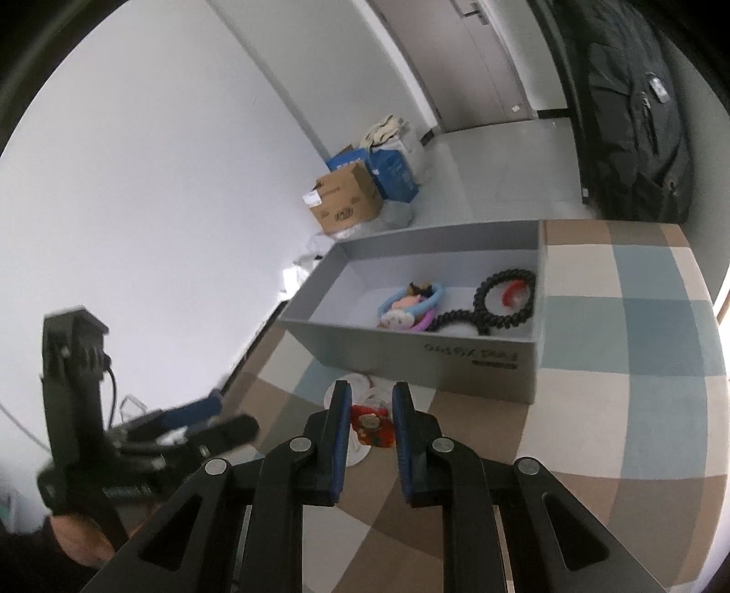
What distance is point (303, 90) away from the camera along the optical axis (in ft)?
3.555

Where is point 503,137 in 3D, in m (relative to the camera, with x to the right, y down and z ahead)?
(0.903, -1.245, 1.501)

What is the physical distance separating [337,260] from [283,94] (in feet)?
4.418

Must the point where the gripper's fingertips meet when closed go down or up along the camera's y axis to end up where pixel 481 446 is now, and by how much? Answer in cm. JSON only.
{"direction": "down", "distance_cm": 3.7}

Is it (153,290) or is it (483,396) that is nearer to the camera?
(483,396)

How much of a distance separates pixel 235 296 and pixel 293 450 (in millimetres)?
1074

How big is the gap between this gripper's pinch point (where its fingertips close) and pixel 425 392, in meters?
0.066

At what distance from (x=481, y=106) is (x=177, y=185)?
2.213m

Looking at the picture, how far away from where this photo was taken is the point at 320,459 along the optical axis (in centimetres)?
7.3

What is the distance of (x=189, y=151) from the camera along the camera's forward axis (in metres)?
0.750

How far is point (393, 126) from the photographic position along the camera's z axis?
116.6cm

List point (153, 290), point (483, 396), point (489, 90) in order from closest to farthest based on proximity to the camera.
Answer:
point (483, 396)
point (153, 290)
point (489, 90)

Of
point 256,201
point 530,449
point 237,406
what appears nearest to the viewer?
point 530,449

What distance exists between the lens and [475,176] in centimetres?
127.2

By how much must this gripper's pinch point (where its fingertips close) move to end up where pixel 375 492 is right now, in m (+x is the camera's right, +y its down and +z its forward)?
(0.001, 0.071, 0.021)

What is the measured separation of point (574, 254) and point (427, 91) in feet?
8.053

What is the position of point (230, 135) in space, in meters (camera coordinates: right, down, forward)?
(-0.575, -0.735, 0.855)

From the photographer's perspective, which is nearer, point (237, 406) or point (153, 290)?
point (237, 406)

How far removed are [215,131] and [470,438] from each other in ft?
4.067

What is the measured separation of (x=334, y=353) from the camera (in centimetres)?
21.0

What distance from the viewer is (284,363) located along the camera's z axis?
27.6cm

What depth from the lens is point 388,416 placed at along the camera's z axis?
4.31 inches

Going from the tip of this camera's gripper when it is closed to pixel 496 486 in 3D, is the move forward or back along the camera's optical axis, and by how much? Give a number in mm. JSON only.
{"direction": "back", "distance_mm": 69}

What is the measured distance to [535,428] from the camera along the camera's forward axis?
0.429 feet

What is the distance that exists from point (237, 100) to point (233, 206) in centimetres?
50.2

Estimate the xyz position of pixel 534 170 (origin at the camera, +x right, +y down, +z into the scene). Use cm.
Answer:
(79.2, -72.0, 107.2)

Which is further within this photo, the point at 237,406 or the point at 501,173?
the point at 501,173
